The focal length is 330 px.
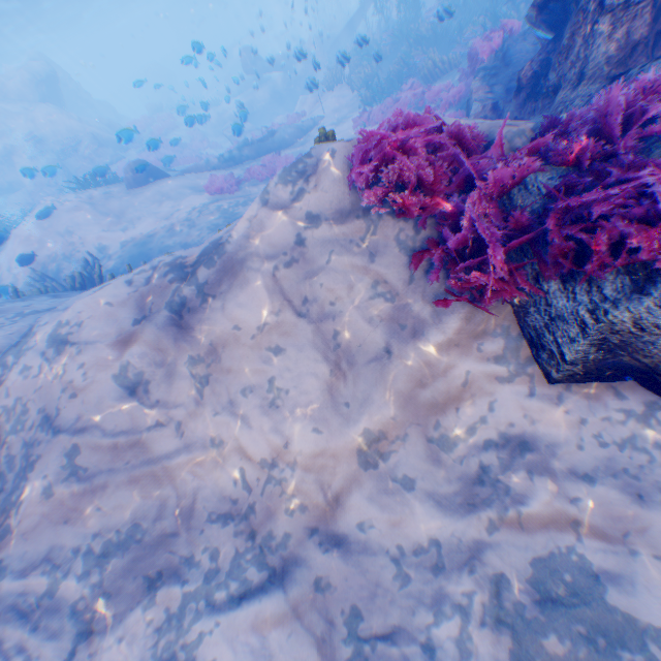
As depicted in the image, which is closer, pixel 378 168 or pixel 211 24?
pixel 378 168

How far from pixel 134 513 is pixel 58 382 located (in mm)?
2095

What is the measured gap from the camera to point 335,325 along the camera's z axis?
159 inches

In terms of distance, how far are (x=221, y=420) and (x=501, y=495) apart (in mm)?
3202

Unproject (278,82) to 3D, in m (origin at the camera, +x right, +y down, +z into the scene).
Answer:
(-4.20, -20.01, 26.62)

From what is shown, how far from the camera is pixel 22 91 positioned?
2394 centimetres

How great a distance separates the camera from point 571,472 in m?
3.22

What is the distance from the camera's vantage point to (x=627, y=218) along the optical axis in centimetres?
277

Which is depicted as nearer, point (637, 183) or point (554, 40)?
point (637, 183)

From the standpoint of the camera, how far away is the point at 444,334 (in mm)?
3871

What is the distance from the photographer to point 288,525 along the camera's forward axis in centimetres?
361

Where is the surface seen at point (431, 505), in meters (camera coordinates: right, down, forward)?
(1.03, 1.79, 3.37)

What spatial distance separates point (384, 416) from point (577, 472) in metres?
1.91

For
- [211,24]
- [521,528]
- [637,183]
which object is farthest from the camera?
[211,24]

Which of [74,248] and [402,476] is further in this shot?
[74,248]

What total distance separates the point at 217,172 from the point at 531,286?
15.6 m

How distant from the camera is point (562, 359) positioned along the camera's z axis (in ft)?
10.9

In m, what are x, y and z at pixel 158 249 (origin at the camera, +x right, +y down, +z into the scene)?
(-5.97, -2.82, 11.48)

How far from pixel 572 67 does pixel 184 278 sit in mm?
6400

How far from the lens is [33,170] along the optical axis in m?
10.9

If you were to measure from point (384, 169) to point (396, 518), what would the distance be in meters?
3.75

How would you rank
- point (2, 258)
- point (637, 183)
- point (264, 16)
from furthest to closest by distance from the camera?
point (264, 16), point (2, 258), point (637, 183)

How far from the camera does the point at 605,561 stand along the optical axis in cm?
289
